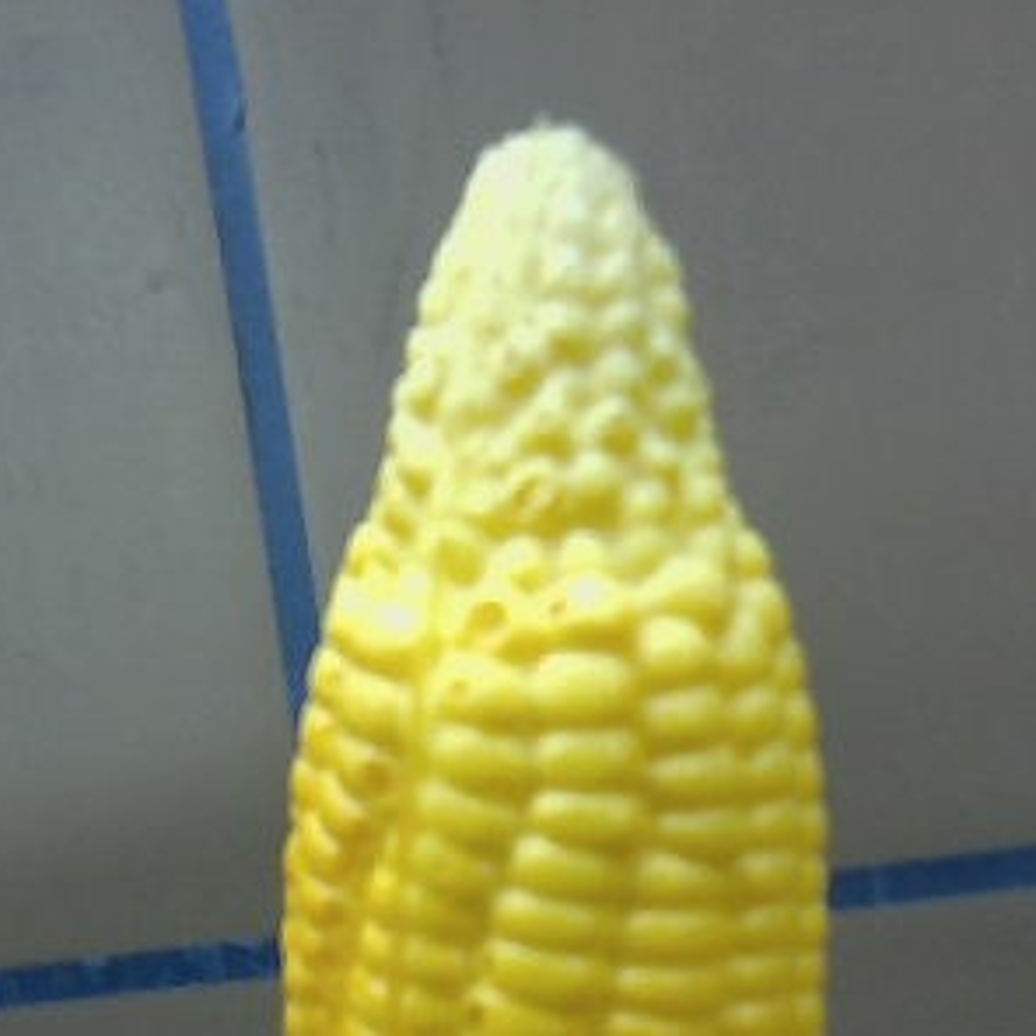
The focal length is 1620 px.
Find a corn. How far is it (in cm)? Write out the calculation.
Location: (558, 852)
Endpoints: (292, 825), (824, 825)
Apparent span = 824 - 292 = 532 px
Real span: about 4.0 cm
Depth = focal length * real span / apparent span = 1620 * 4.0 / 532 = 12.2 cm
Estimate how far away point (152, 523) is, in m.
0.368
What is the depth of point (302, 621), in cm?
36.7
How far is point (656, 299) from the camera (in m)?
0.117
